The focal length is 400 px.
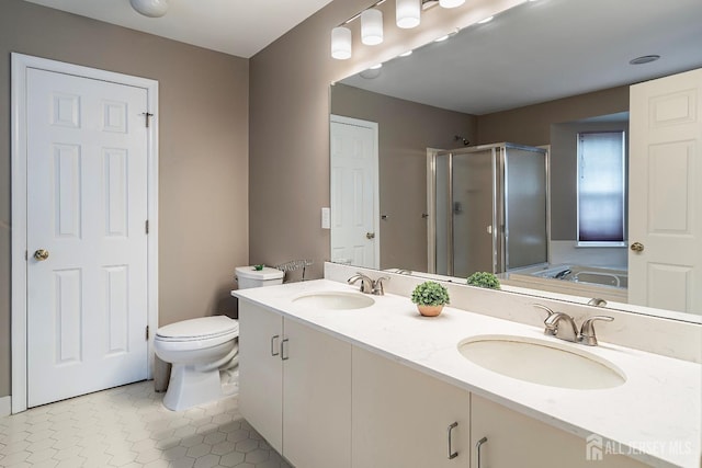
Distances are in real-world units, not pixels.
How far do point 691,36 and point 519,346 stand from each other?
3.20 feet

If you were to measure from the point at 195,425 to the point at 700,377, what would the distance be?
7.11 feet

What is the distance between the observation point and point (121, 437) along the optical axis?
2023 millimetres

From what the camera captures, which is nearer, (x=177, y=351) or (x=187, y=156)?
(x=177, y=351)

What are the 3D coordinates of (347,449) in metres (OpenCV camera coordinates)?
(-0.01, 0.70, 1.29)

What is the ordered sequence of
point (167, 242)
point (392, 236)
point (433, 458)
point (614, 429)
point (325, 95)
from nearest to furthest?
point (614, 429) < point (433, 458) < point (392, 236) < point (325, 95) < point (167, 242)

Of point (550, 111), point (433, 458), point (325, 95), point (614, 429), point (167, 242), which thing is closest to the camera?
point (614, 429)

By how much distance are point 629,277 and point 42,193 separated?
2.91 metres

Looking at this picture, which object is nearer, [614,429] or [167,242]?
[614,429]

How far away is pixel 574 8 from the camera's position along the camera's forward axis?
4.21 feet

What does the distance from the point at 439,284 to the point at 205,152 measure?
2.12 m

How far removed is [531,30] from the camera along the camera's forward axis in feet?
4.68

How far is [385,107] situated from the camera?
2.01 m

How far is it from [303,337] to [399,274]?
617 mm

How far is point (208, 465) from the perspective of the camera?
1.79m

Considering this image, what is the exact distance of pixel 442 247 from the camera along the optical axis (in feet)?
5.76

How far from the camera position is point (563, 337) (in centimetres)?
120

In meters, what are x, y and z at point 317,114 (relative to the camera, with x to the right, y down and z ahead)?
(-0.20, -0.72, 2.40)

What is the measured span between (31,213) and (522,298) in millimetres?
2641

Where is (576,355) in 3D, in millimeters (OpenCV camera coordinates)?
(639, 345, 1123)

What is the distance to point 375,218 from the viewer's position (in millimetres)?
2070

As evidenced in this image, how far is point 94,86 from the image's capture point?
2.48m

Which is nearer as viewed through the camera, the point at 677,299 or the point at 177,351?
the point at 677,299
